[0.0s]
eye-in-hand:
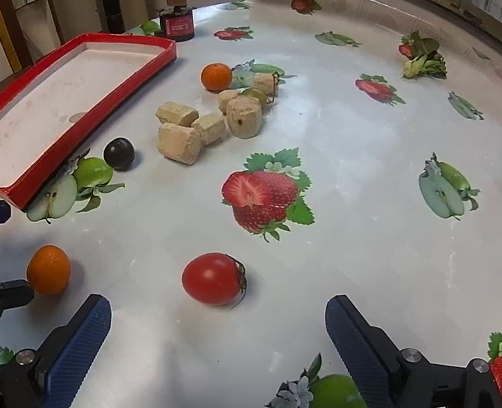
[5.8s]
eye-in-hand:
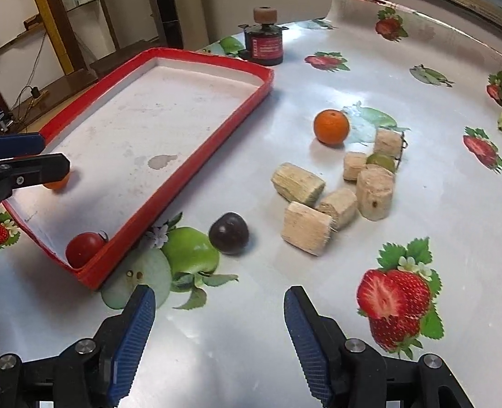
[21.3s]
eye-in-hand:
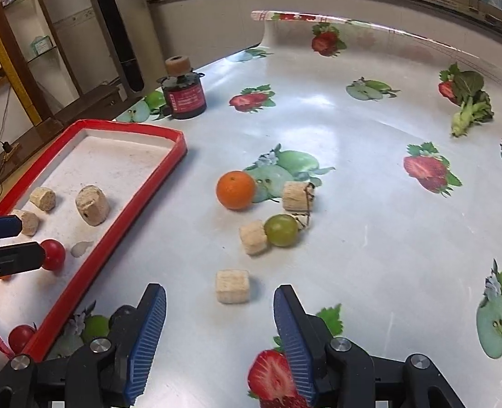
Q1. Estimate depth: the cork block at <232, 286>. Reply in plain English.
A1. Its depth is about 19.0 cm.

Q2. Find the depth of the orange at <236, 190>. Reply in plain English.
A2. Close to 25.0 cm.

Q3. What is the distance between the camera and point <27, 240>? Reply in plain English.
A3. I'd say 25.8 cm.

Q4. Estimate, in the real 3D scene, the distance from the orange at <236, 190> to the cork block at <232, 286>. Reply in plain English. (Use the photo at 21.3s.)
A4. Best guess: 9.2 cm.

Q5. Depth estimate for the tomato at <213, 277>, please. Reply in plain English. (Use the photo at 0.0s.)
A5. About 15.1 cm.

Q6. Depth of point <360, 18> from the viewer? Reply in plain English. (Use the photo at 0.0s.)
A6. Depth: 49.5 cm.

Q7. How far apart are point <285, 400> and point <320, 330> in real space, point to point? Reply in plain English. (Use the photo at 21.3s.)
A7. About 10.4 cm, straight-line.

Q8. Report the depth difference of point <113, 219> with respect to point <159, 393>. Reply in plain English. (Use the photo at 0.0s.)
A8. Looks like 7.0 cm.

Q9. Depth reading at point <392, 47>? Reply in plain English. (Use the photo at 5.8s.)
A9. Roughly 45.7 cm.

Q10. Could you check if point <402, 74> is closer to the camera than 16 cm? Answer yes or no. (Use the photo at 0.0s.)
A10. no

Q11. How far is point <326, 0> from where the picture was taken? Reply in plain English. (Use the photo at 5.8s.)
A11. Estimated at 119.1 cm.

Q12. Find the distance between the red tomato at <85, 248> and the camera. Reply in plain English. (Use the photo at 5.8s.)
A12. Roughly 17.3 cm from the viewpoint.

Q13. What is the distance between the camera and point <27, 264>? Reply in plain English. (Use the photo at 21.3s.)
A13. Estimated at 13.7 cm.

